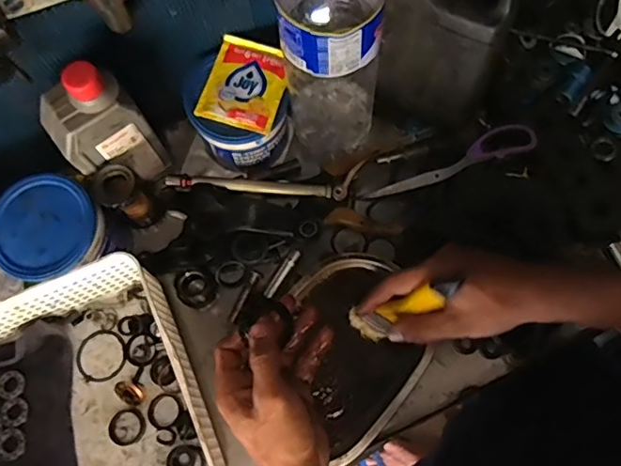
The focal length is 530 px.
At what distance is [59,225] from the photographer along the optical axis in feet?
1.693

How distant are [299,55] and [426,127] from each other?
0.237m

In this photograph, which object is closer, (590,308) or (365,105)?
(590,308)

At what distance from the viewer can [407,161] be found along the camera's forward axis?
608 millimetres

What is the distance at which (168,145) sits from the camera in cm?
64.4

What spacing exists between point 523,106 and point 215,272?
0.384 metres

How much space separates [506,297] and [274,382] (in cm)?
19.7

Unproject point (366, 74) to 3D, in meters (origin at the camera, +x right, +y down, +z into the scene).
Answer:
(0.063, -0.177, 0.592)

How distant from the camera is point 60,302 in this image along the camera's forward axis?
549mm

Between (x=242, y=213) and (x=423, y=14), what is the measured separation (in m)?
0.271

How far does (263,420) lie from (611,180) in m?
0.415

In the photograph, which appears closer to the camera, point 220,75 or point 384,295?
point 384,295

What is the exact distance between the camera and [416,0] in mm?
504

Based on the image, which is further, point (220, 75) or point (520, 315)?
point (220, 75)

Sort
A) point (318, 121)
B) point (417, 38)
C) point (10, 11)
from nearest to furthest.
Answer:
point (10, 11)
point (417, 38)
point (318, 121)

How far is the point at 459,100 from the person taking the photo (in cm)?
55.6

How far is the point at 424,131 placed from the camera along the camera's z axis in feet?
2.052

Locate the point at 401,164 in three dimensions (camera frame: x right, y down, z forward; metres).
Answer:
(0.106, -0.079, 0.613)

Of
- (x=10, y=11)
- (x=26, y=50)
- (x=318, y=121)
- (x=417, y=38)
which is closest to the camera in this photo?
(x=10, y=11)

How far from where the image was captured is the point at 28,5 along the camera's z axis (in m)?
0.401

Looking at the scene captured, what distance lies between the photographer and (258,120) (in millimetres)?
533

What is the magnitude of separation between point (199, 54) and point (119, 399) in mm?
363

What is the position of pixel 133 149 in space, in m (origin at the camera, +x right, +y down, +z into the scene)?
(-0.180, -0.085, 0.550)
